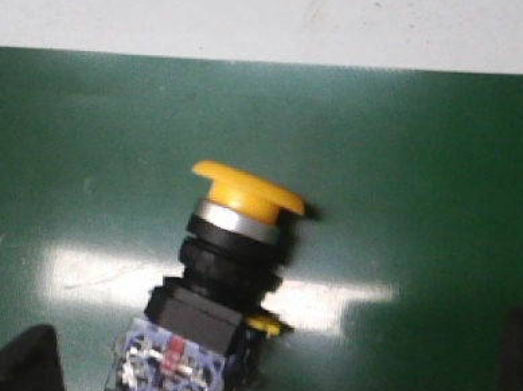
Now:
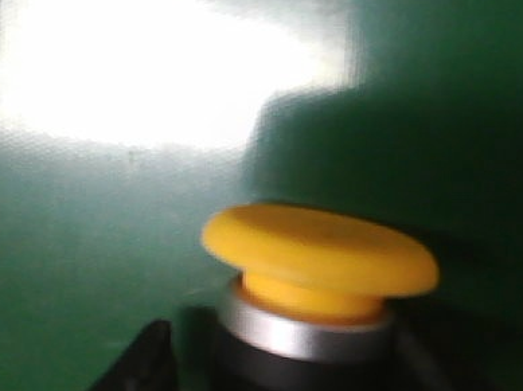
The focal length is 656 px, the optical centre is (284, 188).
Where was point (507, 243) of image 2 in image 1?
[483, 241]
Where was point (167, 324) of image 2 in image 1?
on the gripper
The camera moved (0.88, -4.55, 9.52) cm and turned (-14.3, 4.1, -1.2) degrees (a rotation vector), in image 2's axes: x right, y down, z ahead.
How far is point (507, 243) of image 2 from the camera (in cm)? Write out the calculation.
Match in image 1: (483, 241)
Lens distortion: small
Corrected for the turn = (483, 241) rotated by (14.3, -4.1, 1.2) degrees = (435, 80)
Parallax in y = 80 − 243 = -163 px
Pixels from centre = 80 − 188 = -108 px
Depth = (focal length × move down − pixels from centre × move ahead) ÷ parallax = (656 × (-4.55) − (-108) × 9.52) ÷ (-163) = (-2984.8 − (-1028.16)) ÷ (-163) = -1956.64 ÷ (-163) = 12.0 cm
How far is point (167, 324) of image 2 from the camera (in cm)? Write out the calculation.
Match in image 1: it moves with the camera, so can't triangulate
Depth ≈ 11.2 cm
